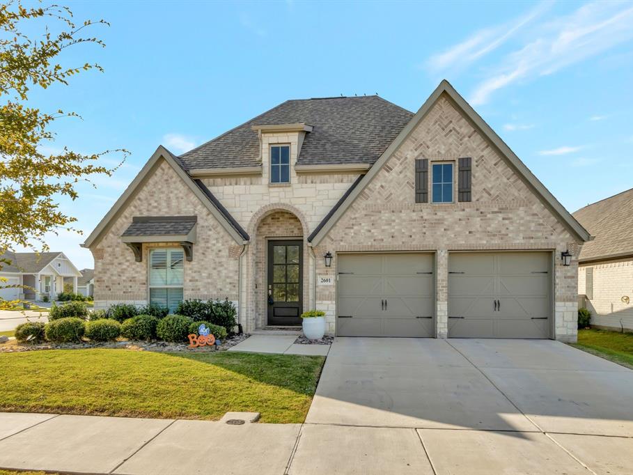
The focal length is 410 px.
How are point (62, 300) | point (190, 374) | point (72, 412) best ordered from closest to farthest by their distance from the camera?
1. point (72, 412)
2. point (190, 374)
3. point (62, 300)

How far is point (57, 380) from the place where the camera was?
7.65m

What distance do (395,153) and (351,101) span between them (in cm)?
546

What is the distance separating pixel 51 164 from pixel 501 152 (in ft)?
37.6

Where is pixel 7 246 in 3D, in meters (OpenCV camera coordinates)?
(-3.67, 0.11, 4.77)

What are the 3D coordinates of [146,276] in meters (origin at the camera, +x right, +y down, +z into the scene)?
(-5.54, 1.28, 13.22)

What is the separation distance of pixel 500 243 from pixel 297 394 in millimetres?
8231

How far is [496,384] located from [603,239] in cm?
1497

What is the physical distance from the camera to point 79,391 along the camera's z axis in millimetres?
7098

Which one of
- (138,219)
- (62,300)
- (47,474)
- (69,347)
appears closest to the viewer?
(47,474)

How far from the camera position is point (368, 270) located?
12841mm

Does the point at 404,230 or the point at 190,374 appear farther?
the point at 404,230

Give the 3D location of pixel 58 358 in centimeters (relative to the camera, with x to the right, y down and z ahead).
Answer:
(-598, 280, 937)

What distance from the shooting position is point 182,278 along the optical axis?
43.3 feet

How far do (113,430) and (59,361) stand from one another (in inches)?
175

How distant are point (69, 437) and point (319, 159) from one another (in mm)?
10397

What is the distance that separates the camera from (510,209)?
40.4 ft

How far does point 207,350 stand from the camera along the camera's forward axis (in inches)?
407

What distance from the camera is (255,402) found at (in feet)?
21.5

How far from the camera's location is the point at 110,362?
887cm

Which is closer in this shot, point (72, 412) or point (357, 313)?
point (72, 412)

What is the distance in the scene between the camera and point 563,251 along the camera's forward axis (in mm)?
12167

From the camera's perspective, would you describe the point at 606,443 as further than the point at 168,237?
No
